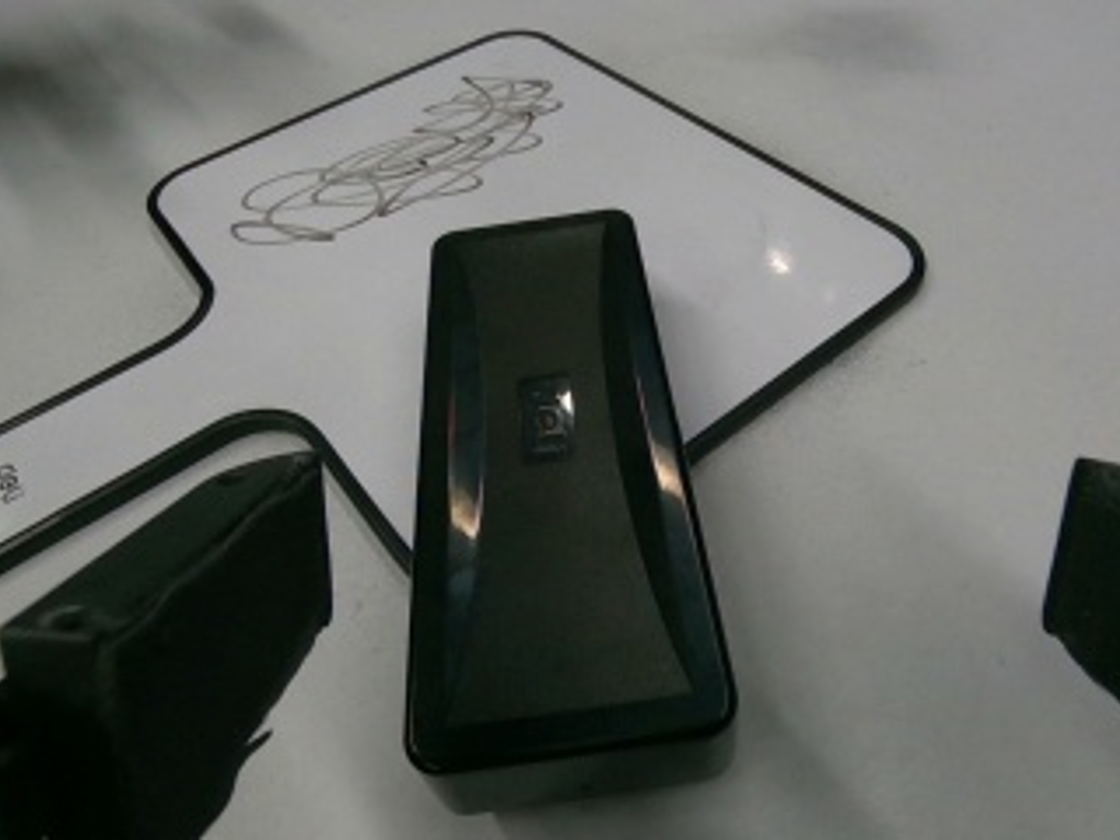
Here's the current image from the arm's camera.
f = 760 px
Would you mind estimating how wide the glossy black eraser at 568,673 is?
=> approx. 48 mm
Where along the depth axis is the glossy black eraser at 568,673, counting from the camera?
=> approx. 117 mm
